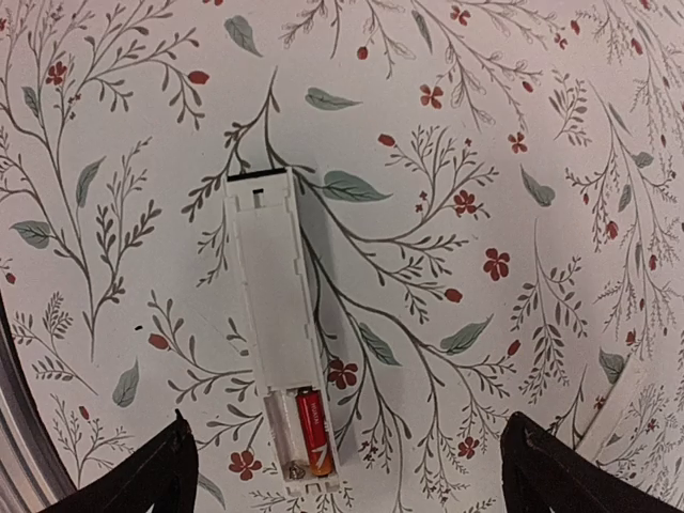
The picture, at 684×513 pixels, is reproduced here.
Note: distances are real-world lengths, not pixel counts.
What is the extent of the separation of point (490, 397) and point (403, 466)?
6.1cm

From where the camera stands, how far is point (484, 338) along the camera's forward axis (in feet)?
0.582

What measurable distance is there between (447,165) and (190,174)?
12.5 cm

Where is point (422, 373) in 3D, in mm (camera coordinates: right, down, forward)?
(40, 60, 174)

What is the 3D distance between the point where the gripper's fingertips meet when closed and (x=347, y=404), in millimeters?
79

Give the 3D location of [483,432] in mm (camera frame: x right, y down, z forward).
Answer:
(79, 101, 179)

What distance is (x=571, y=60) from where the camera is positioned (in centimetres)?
18.4

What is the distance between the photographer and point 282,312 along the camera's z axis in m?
0.142

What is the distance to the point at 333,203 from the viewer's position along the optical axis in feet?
0.550

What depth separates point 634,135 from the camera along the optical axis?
0.190 meters

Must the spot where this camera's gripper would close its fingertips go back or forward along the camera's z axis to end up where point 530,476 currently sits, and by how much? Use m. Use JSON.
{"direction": "back", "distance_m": 0.019}

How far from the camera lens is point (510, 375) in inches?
7.07

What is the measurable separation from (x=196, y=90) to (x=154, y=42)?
4.3 cm

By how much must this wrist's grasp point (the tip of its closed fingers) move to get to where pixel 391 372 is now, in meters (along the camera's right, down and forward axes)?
(0.022, 0.006, 0.078)

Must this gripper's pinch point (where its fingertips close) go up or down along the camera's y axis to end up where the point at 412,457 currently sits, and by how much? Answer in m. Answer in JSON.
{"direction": "down", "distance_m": 0.058}

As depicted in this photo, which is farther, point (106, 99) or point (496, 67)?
point (496, 67)

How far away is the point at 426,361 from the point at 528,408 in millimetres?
77

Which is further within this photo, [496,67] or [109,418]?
[496,67]

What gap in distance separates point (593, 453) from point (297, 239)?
9.77 inches

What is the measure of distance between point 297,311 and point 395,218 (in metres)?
0.065

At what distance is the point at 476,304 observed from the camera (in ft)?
0.579

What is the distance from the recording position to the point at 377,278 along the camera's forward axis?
170mm

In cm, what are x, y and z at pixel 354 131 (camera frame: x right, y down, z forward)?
(0.5, -5.8, 16.8)

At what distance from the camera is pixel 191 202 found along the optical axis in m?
0.160
